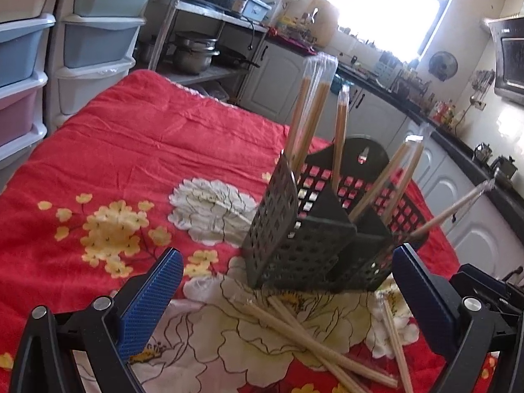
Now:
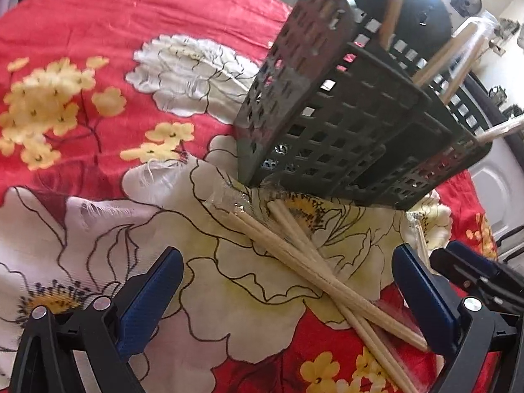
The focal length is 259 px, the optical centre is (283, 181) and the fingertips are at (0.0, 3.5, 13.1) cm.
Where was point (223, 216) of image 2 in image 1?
[240, 306]
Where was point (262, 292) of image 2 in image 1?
[266, 348]
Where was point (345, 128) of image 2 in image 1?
[307, 252]
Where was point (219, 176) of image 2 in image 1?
[236, 285]
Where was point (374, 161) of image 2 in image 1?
[333, 265]
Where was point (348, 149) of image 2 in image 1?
[312, 262]
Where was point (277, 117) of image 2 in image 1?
[267, 251]
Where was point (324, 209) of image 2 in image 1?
[303, 299]
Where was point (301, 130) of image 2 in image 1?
[281, 257]
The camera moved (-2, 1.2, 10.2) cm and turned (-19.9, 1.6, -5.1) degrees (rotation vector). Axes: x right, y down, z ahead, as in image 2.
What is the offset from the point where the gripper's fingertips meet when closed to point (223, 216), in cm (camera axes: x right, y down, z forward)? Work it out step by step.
In image 1: (240, 306)
Lens distortion: too large to triangulate
Estimated depth: about 13.1 cm
Right of the camera = (x - centre x) * depth / focal length = (223 - 283) * 13.1 / 259 = -3.0 cm
Down from the camera = (y - centre y) * depth / focal length = (216 - 181) * 13.1 / 259 = 1.8 cm
From the fingertips = (right, down, depth) - fingertips = (-3.0, 1.8, 13.1) - (0.0, 3.5, 13.1) = (-3.0, -1.7, 0.0) cm
Would closing now pinch that exact spot? maybe
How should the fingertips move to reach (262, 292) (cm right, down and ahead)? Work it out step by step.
In image 1: (266, 348)
Lens distortion: too large to triangulate
Estimated depth: about 12.3 cm
Right of the camera: about -1.1 cm
Down from the camera: about 5.7 cm
From the fingertips = (right, down, depth) - fingertips = (-1.1, 5.7, 12.3) - (0.0, 3.5, 13.1) = (-1.1, 2.2, -0.8) cm
Would closing now pinch that exact spot? no
